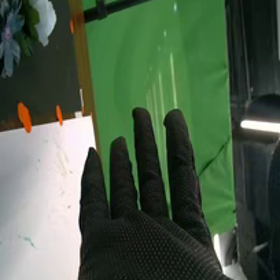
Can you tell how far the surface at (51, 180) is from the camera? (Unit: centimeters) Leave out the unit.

23.8

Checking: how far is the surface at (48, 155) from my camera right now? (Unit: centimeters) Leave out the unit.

24.0

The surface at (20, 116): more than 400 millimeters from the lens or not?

No

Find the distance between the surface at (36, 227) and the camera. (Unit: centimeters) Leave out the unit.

19.1

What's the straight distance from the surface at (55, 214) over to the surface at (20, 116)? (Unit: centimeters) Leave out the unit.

9.8

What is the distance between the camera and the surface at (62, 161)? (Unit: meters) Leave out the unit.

0.283

